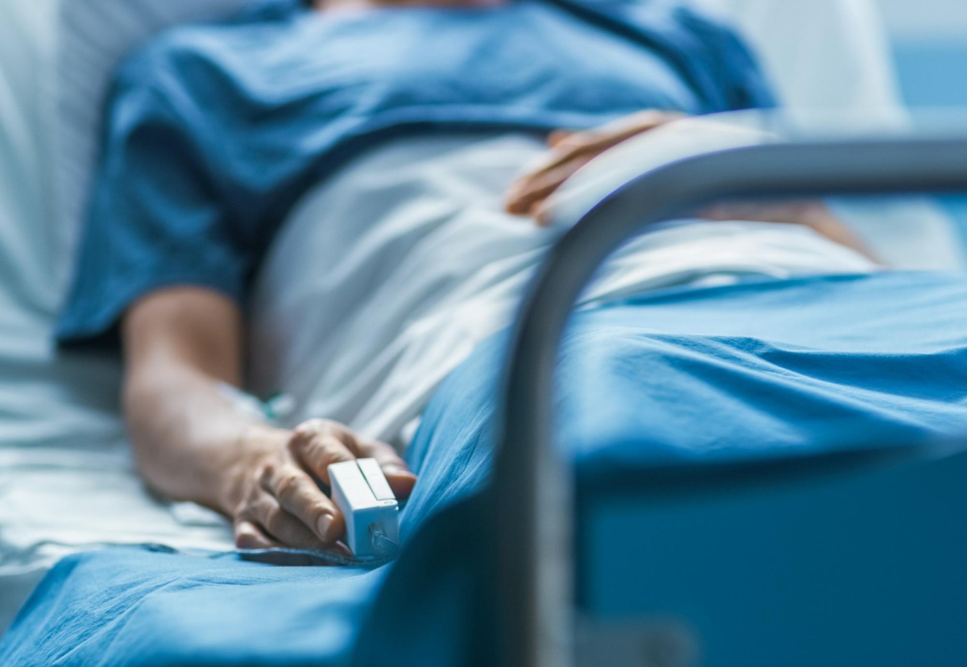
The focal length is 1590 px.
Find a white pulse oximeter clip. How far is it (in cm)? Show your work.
Pixel: (365, 506)
Edge pixels: (350, 461), (383, 556)
Size in pixels = sqrt((383 - 350)^2 + (556 - 461)^2) = 101 px
True size: about 5.0 cm
Distance = focal length * true size / size in pixels = 1590 * 5.0 / 101 = 78.7 cm
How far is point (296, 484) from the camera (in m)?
0.843
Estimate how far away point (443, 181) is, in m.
1.142
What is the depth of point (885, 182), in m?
0.627
